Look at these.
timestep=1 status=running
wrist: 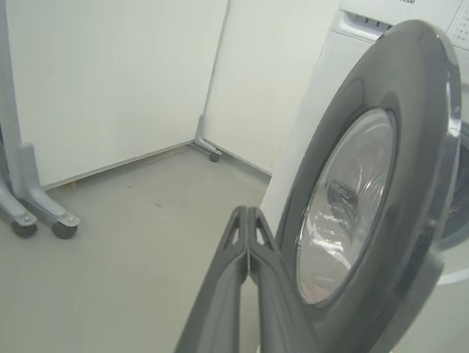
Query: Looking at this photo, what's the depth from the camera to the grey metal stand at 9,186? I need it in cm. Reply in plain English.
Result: 72.4 cm or so.
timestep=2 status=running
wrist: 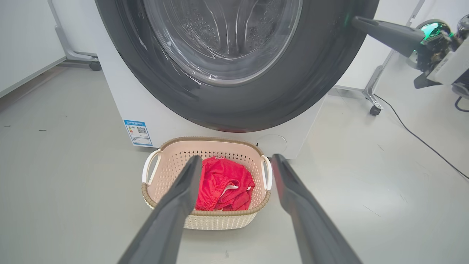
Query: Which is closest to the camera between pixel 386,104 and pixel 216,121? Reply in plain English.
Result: That would be pixel 216,121.
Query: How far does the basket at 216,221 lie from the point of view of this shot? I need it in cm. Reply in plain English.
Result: Approximately 37.2 cm.
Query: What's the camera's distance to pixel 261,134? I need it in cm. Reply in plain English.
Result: I'd say 55.7 cm.
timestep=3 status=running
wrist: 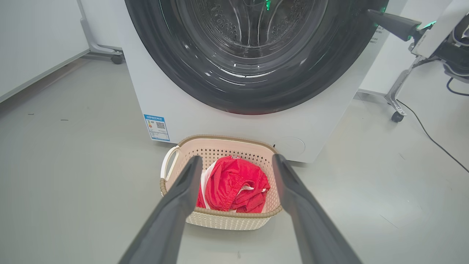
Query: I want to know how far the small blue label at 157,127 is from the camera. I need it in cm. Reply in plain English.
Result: Estimated at 60.6 cm.
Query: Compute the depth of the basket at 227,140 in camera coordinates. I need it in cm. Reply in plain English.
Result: 51.9 cm, roughly.
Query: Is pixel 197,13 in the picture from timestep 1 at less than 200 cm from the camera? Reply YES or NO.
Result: YES
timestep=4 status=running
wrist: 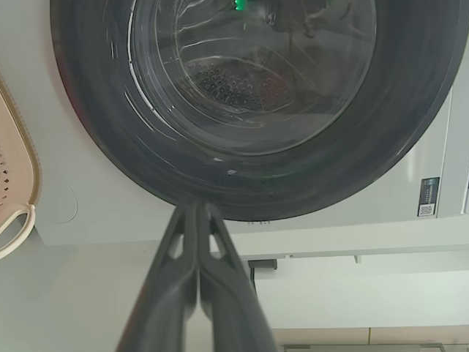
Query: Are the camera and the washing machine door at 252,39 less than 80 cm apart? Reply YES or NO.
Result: YES
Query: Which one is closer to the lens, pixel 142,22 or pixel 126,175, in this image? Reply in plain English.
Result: Pixel 142,22, by the look of it.
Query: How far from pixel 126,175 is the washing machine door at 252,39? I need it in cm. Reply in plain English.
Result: ~26.7 cm
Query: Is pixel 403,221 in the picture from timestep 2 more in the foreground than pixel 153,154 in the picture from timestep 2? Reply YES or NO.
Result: NO
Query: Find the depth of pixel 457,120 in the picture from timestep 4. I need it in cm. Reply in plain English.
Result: 45.4 cm, roughly.
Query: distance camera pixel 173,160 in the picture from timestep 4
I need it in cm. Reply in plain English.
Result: Roughly 48.7 cm from the viewpoint.
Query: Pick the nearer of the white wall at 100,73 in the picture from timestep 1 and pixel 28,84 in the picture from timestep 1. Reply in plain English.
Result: Closer: pixel 28,84 in the picture from timestep 1
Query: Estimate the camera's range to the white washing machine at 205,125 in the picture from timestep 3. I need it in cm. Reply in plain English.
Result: 56.3 cm.
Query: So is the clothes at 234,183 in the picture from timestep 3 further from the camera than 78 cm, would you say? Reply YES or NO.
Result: NO
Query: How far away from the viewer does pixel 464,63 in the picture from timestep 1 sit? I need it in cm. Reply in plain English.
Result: It's roughly 37.2 cm from the lens.
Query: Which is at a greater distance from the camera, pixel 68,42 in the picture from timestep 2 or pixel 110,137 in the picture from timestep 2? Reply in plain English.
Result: Pixel 68,42 in the picture from timestep 2 sits farther back.
